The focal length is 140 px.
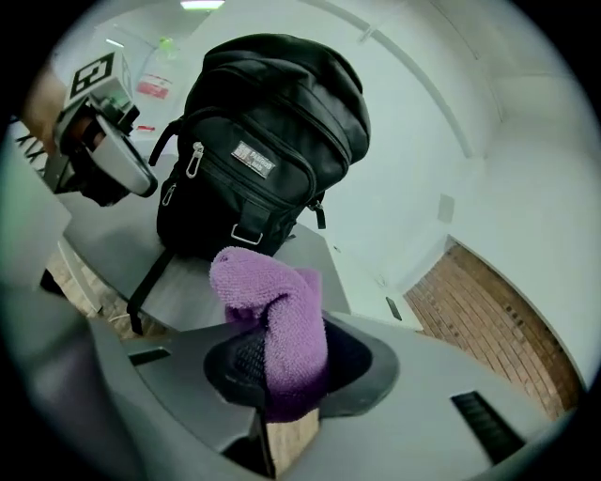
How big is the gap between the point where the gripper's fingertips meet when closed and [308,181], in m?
0.163

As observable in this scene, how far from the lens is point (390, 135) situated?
2.228ft

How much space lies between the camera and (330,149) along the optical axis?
0.576 feet

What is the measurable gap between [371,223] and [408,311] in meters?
0.690

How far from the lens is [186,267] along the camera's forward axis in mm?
267

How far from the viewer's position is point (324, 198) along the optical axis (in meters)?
0.857

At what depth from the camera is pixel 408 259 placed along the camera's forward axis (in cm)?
106.0

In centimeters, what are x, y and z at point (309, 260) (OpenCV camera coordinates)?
(2.3, 8.5, 61.9)

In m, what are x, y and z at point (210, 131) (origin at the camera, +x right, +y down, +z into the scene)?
(-0.119, -0.140, 0.134)

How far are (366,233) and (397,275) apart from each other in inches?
21.85

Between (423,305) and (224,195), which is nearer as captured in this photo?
(224,195)

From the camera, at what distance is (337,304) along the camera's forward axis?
1.583 feet

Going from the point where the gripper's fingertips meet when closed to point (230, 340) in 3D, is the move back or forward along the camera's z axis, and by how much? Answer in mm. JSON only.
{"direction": "back", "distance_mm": 52}

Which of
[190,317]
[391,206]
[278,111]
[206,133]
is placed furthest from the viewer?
[391,206]

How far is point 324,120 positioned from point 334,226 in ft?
2.646

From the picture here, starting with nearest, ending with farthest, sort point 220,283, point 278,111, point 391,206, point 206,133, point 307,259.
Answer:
1. point 220,283
2. point 206,133
3. point 278,111
4. point 307,259
5. point 391,206

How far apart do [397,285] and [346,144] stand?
1.384 meters

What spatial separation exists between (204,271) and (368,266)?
1.082 metres

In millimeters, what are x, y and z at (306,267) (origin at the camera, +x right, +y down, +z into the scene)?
(9, 105, 565)

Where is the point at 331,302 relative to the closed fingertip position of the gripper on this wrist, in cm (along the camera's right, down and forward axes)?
(10.6, 16.4, 37.3)

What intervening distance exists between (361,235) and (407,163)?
0.599m

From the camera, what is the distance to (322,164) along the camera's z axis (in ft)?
0.607

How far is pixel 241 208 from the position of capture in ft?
0.607

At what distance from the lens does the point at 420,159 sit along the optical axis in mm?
741

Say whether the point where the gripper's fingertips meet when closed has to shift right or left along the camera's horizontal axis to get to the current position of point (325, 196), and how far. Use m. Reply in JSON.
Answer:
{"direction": "right", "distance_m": 0.138}

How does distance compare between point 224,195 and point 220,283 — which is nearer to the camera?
point 220,283

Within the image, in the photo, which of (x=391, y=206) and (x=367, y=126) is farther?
(x=391, y=206)
